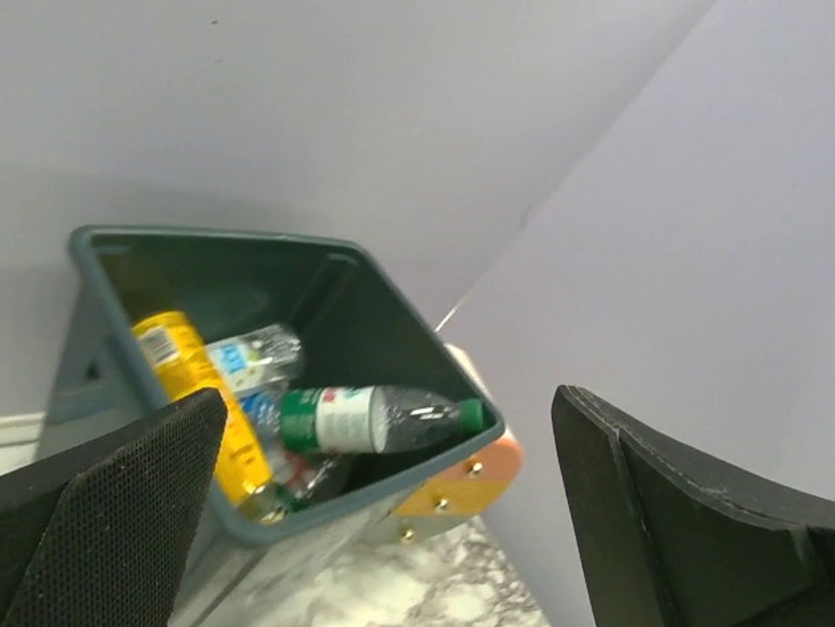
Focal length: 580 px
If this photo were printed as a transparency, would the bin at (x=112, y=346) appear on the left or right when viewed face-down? Right
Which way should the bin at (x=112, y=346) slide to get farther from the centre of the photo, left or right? Left
